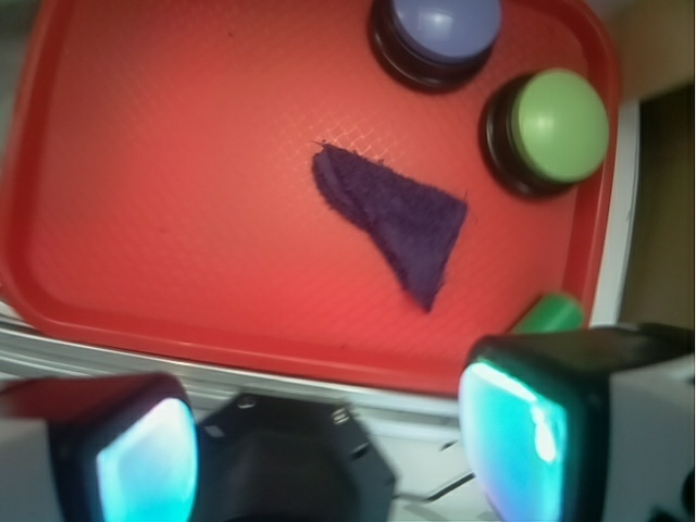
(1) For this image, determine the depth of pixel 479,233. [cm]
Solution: ~24.8 centimetres
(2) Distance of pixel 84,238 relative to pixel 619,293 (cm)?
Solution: ~38.7 centimetres
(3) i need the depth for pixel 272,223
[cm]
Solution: ~23.5 centimetres
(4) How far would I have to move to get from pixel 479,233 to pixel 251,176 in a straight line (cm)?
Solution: ~16.0 centimetres
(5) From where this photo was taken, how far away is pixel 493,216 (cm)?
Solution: ~24.9 centimetres
